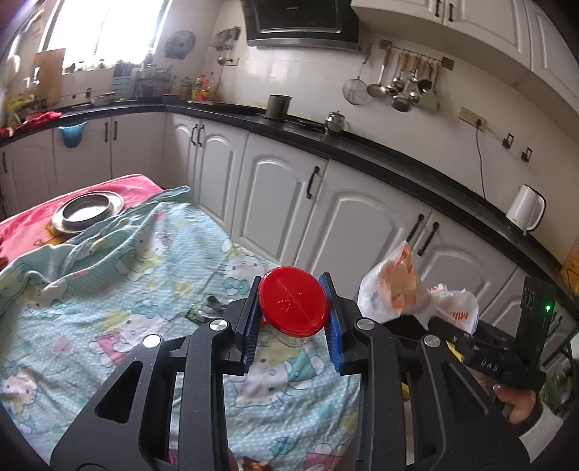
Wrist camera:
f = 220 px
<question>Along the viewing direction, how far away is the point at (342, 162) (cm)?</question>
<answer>71.2</answer>
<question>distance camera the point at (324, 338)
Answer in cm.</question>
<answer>29.8</answer>
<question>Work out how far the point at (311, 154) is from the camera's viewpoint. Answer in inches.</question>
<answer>30.6</answer>
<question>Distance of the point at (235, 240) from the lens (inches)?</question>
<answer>46.6</answer>
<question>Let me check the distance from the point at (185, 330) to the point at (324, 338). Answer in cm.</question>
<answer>19.7</answer>
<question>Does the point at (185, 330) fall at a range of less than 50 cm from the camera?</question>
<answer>yes</answer>
